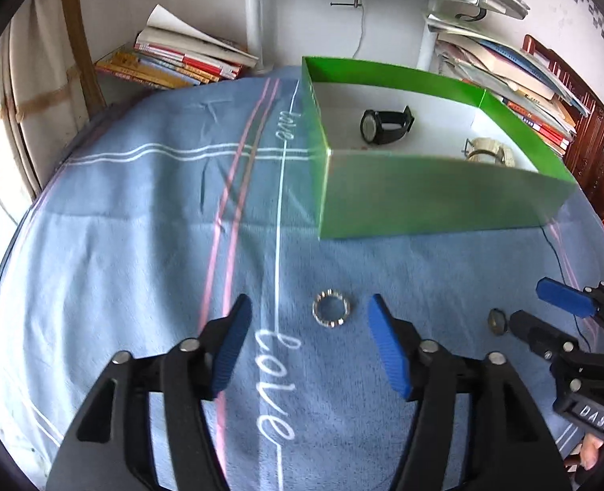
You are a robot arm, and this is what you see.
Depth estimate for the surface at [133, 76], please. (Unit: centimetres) 29.2 cm
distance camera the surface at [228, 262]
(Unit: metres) 0.160 m
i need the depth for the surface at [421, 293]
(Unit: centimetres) 14.8 cm
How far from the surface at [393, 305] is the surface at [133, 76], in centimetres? 53.2 cm
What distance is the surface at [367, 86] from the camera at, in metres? 0.249 m
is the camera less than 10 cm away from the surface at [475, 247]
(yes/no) No
